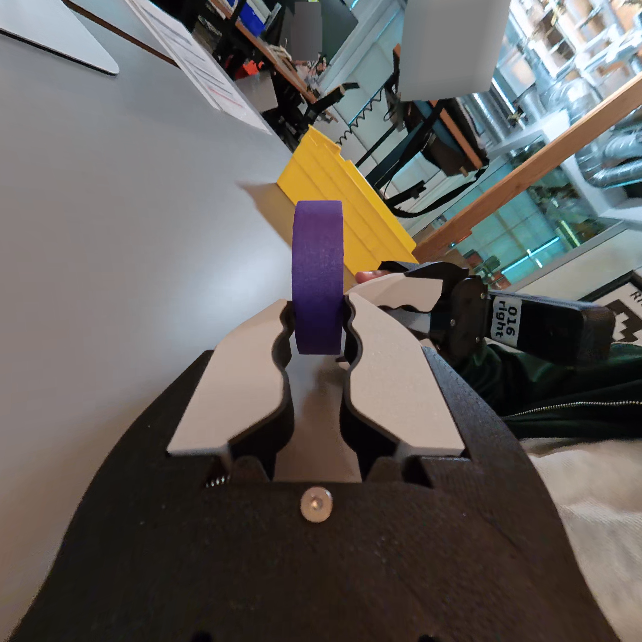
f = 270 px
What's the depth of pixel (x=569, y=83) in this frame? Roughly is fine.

About 2.86 meters

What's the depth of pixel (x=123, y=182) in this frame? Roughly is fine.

About 0.21 meters

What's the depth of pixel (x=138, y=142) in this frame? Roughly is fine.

About 0.25 meters

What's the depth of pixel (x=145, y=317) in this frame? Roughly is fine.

About 0.16 meters

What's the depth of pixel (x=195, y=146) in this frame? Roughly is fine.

About 0.33 meters

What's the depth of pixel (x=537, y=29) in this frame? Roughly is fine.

About 3.18 meters

